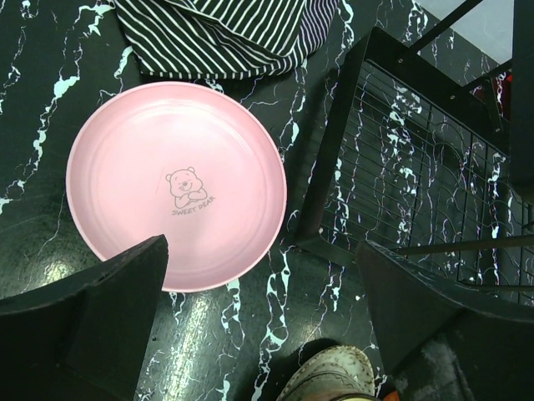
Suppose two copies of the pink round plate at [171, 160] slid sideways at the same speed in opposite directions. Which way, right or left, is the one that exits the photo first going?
Left.
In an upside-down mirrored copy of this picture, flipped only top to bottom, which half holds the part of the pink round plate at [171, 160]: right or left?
Left.
